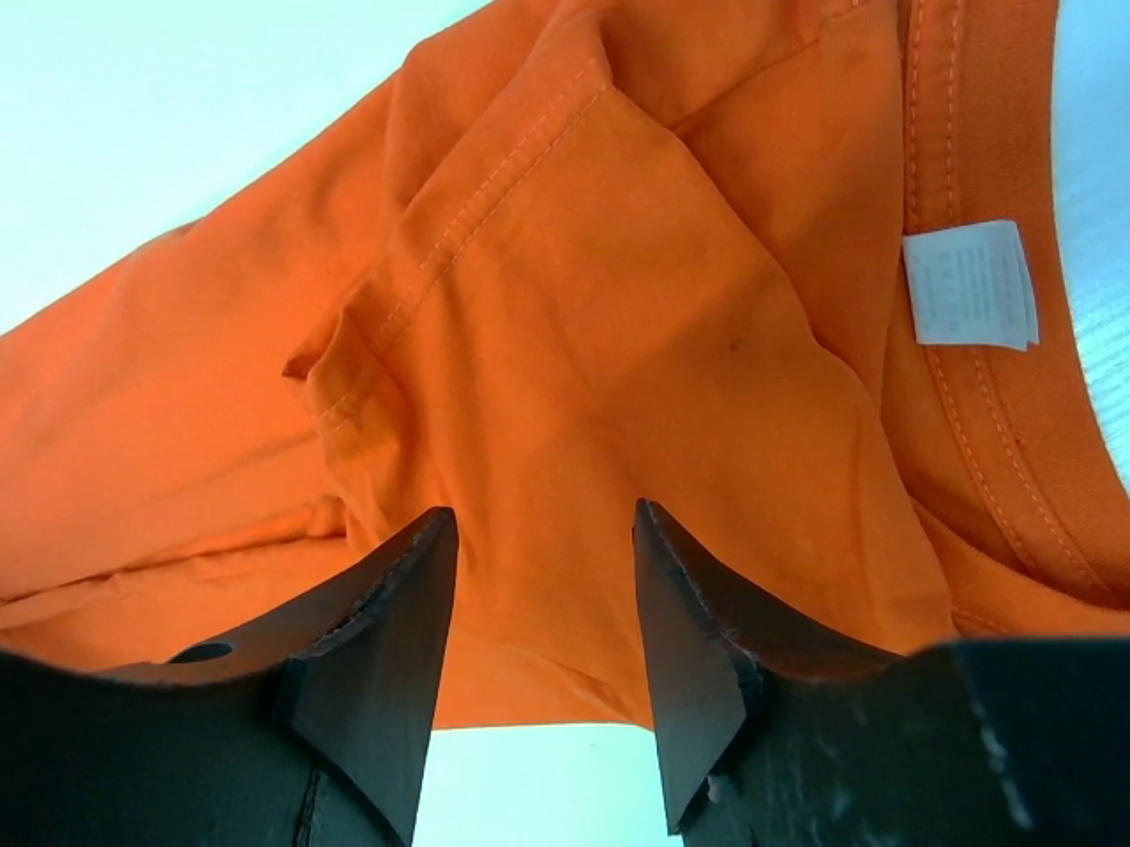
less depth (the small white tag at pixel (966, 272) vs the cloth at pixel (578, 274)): small white tag
